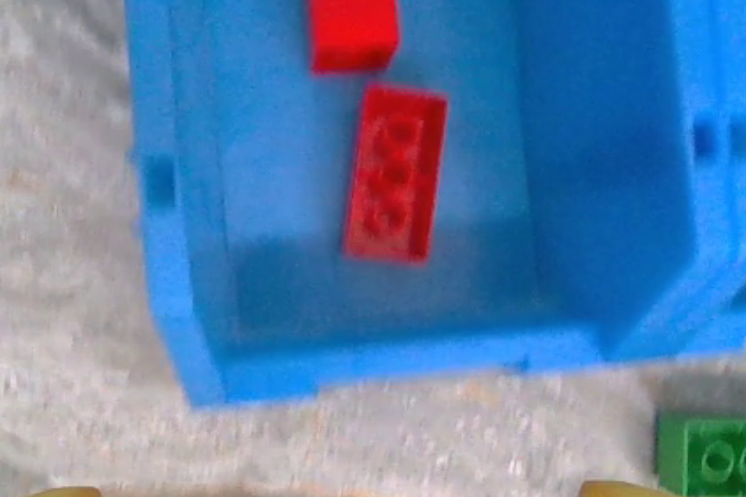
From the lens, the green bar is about 280 mm away.
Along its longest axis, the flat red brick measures 66 mm.
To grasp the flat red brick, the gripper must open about 33 mm.
